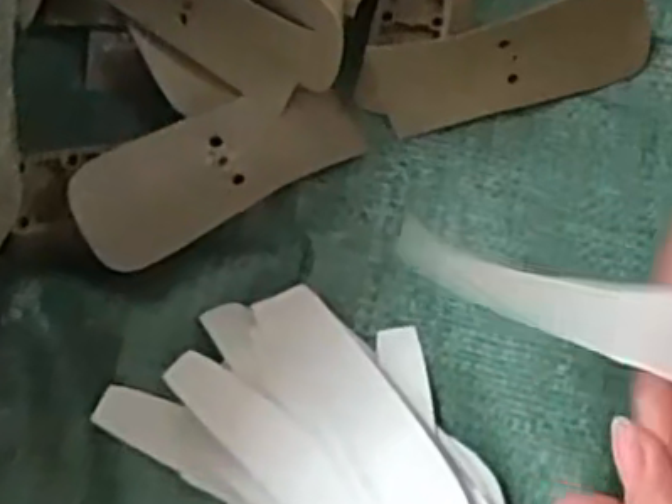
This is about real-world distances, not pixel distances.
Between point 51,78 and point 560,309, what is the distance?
0.927 ft

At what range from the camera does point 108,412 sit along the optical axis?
382 millimetres

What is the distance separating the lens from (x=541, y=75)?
377mm

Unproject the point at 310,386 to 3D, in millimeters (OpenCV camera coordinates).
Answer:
(-6, 48, 372)

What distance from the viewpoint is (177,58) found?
1.318 ft

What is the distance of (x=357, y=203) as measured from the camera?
39.1 centimetres

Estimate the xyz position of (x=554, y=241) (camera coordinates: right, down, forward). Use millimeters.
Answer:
(86, -4, 368)

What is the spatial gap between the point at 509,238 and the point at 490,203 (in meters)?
0.017

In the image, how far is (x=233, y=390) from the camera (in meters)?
0.374

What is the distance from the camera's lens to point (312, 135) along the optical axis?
398 mm

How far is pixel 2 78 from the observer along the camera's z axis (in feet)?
1.072

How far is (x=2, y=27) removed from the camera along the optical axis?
328mm

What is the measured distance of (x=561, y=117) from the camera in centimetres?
38.3

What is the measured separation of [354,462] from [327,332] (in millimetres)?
49

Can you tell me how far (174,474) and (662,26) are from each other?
10.07 inches

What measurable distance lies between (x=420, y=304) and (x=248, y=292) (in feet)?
0.219

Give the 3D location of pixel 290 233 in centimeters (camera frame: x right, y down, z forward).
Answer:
(-1.6, -0.8, 39.3)
